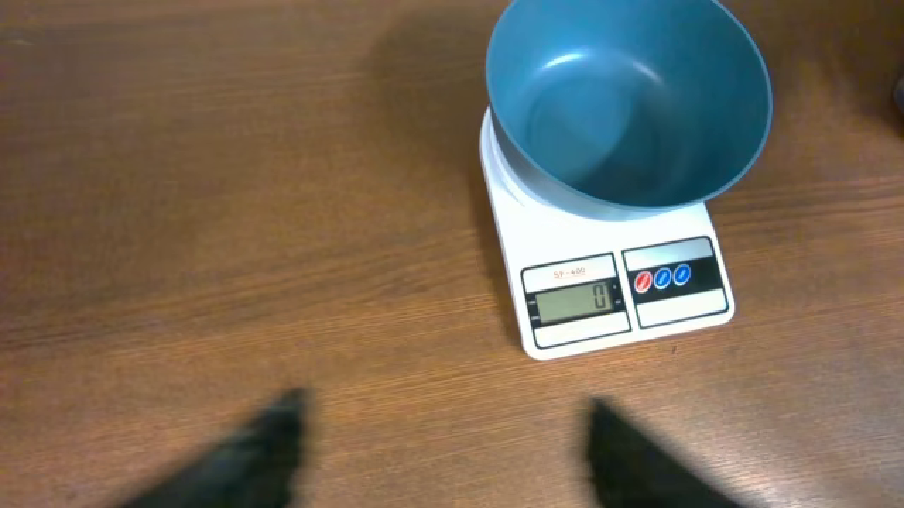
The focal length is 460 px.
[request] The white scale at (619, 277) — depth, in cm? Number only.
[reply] 31.7
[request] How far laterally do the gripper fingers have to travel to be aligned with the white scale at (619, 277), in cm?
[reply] 11.5 to the right
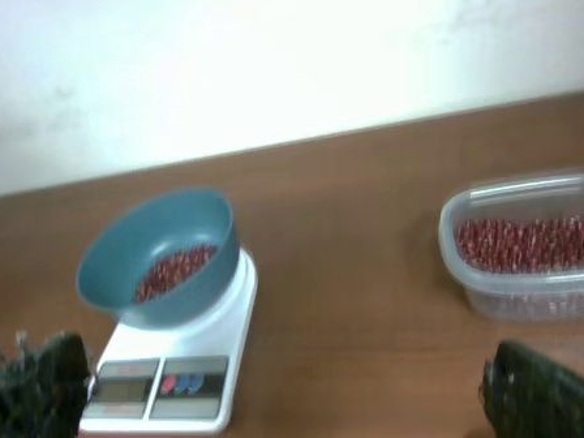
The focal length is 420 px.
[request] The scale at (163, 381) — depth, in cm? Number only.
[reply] 39.4
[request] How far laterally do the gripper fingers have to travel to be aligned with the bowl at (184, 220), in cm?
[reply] 13.1 to the left
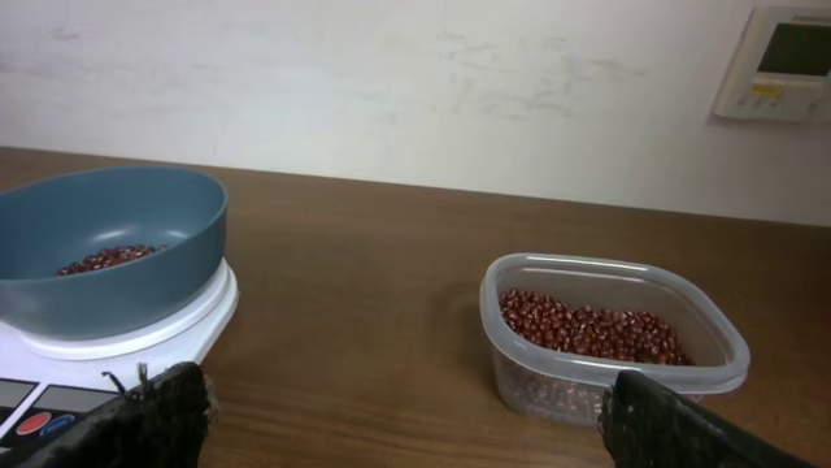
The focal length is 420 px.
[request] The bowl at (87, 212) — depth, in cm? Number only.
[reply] 35.0
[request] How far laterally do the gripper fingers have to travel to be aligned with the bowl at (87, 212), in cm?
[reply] 27.4 to the left
